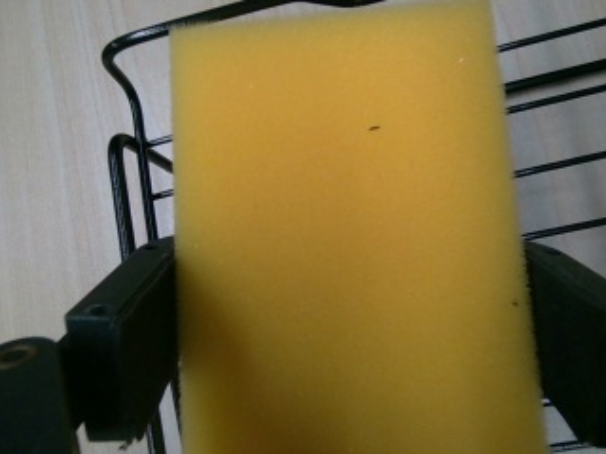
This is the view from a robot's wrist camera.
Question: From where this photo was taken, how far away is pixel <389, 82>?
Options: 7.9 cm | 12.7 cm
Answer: 7.9 cm

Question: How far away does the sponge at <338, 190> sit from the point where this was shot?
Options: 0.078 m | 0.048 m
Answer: 0.078 m

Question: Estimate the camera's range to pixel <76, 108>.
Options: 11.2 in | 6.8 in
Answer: 6.8 in

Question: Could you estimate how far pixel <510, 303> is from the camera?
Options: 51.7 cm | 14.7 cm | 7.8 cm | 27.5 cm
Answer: 7.8 cm

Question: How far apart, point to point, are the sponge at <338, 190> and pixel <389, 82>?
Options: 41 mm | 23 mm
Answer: 23 mm

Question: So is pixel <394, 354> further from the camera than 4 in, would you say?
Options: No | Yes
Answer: No

